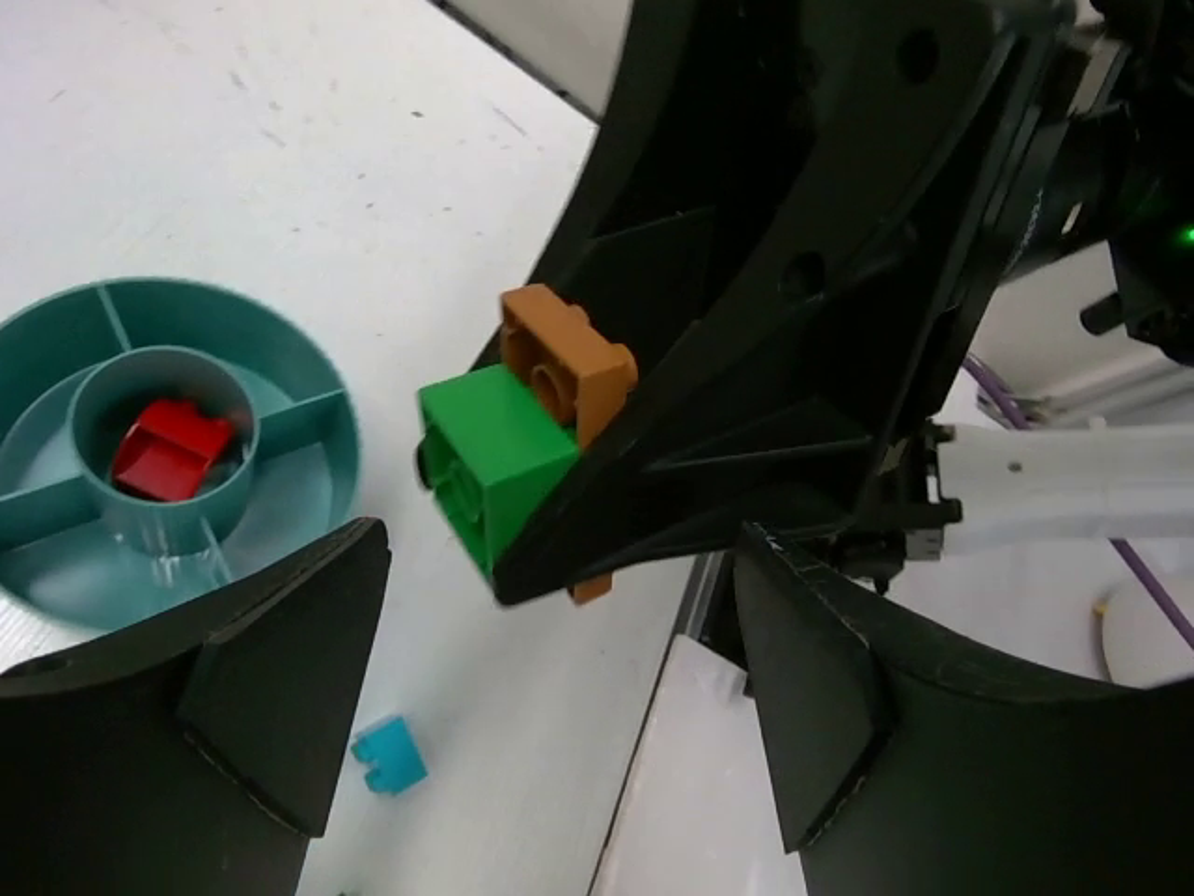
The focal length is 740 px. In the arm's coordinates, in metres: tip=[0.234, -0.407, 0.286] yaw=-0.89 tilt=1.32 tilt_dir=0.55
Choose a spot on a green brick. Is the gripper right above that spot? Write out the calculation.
Green brick: pixel (495, 452)
Going straight down, the gripper lands at: (556, 537)
Error right in the picture: about -0.020 m
Error up in the picture: about 0.009 m
Picture right, in the arm's axes = (cos(yaw), sin(yaw)) = (cos(-0.89), sin(-0.89)) = (0.629, -0.777)
Picture up, in the arm's axes = (-sin(yaw), cos(yaw)) = (0.777, 0.629)
Move = error right * picture right + error up * picture up = -0.020 * (0.629, -0.777) + 0.009 * (0.777, 0.629) = (-0.006, 0.021) m
New position = tip + move = (0.234, -0.407) + (-0.006, 0.021) = (0.228, -0.386) m
Distance to move = sqrt((-0.006)^2 + 0.021^2) = 0.022 m
Lined up (within 0.02 m)? 0.022 >= 0.02, so no
